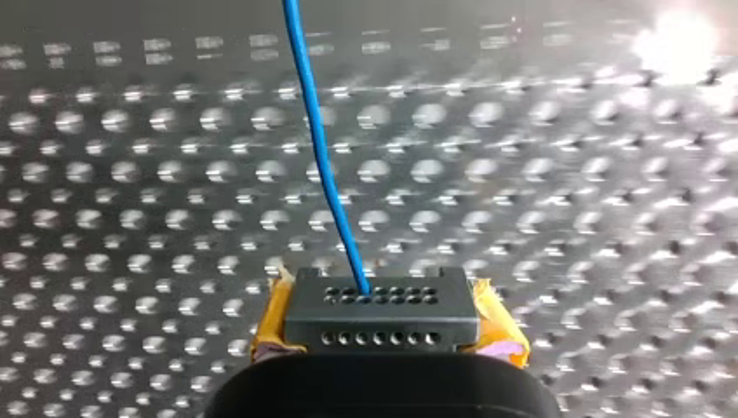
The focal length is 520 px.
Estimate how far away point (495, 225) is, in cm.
19.8
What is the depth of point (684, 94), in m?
0.17
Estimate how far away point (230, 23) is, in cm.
18.5
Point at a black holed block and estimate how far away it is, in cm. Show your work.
Location: (380, 305)
Edge pixels: (286, 310), (476, 310)
Apparent size = 476 - 286 = 190 px
Physical size ≈ 4.1 cm
Depth = focal length × physical size / apparent size = 520 × 4.1 / 190 = 11.2 cm
